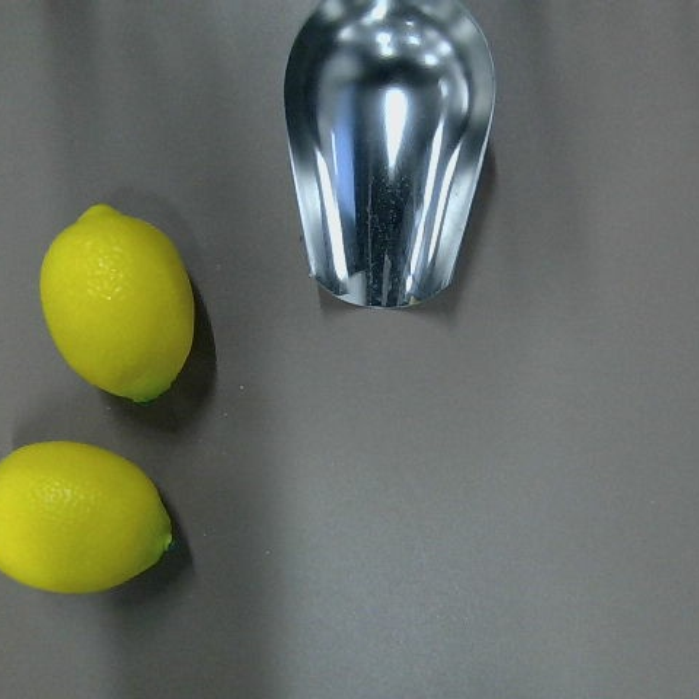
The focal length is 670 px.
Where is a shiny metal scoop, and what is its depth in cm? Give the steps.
Pixel: (389, 79)
Opposite edges: (291, 153), (482, 153)
Apparent size = 482 - 291 = 191 px
Physical size ≈ 9.1 cm
Distance from the camera = focal length · physical size / apparent size = 670 · 9.1 / 191 = 31.9 cm
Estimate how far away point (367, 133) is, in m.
0.318
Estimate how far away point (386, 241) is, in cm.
33.2
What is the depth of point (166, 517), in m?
0.336
